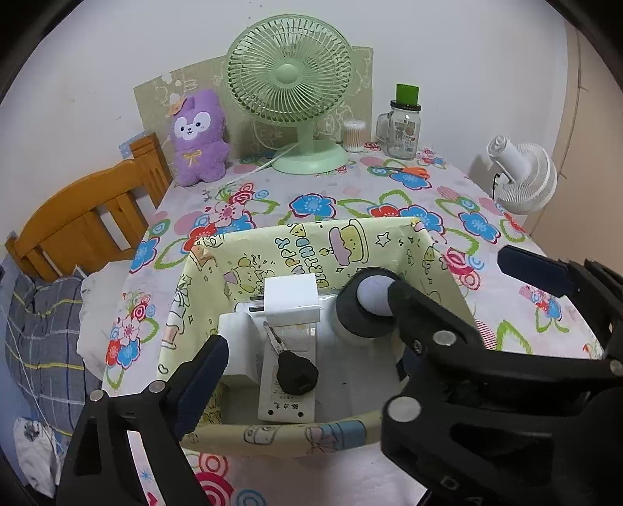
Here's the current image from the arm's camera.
Prompt: Work out how far point (317, 228) is from point (287, 171). Give it in cm. Roughly is fine.
Response: Close to 33 cm.

Prompt: Taking point (192, 323) as the reference, how far behind it is point (362, 354) in depth (cm)? Roughly is fine.
Response: Roughly 5 cm.

Prompt: What's the straight distance from point (336, 395) over to point (192, 323) (cm)? Roughly is fine.
Response: My estimate is 13 cm.

Prompt: how about point (229, 133), is it farther than 37 cm from the camera
Response: yes

Prompt: Please determine whether point (287, 171) is closer to the camera than point (317, 228).
Response: no

Prompt: Now find how far point (389, 194) is from point (229, 133). Give it in cm. Roughly is fine.
Response: About 41 cm, straight-line.

Prompt: i need the depth for point (336, 395)
Give it in cm. Roughly is fine.
Response: About 18 cm.

Prompt: Depth reading at point (389, 194) (cm)? Roughly is fine.
Response: Point (389, 194) sits about 39 cm away.

